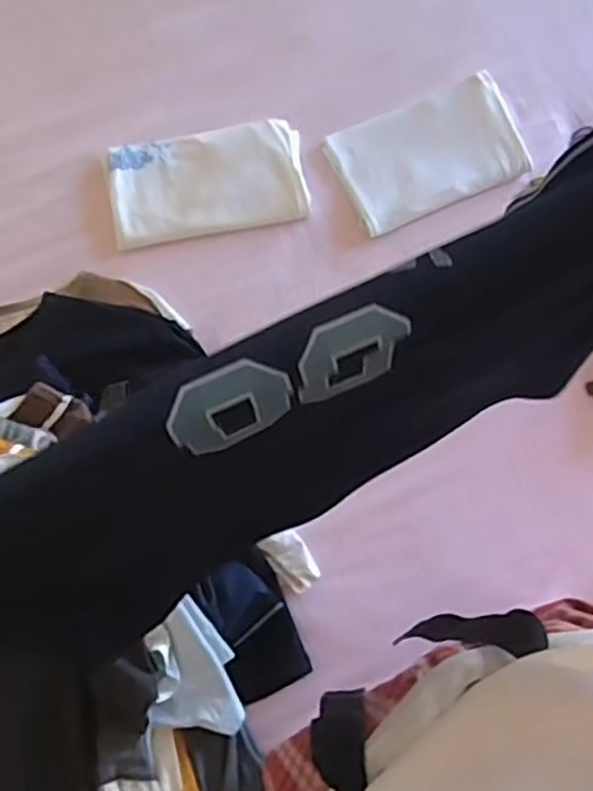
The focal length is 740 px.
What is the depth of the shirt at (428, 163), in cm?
96.8
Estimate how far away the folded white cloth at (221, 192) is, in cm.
96.6
